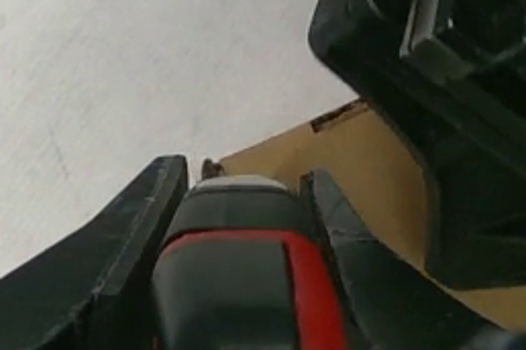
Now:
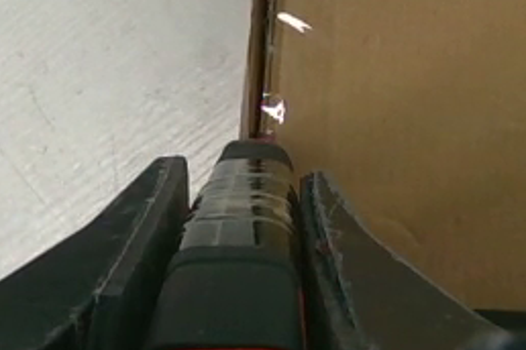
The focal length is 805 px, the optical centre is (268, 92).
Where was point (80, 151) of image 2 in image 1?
out of view
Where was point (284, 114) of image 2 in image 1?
hidden
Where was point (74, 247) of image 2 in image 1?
on the gripper
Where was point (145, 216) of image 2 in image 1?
on the gripper
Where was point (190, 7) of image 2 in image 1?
out of view
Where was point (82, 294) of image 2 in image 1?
on the gripper
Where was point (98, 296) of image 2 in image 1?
on the gripper
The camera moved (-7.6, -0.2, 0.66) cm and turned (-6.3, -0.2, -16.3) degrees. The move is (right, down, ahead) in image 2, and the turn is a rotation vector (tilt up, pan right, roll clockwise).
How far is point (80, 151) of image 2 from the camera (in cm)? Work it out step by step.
Same point in image 1: out of view, so can't triangulate
Estimated depth ≈ 28.7 cm
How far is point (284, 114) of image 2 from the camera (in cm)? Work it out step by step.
Same point in image 1: hidden, so can't triangulate
Estimated depth ≈ 23.4 cm
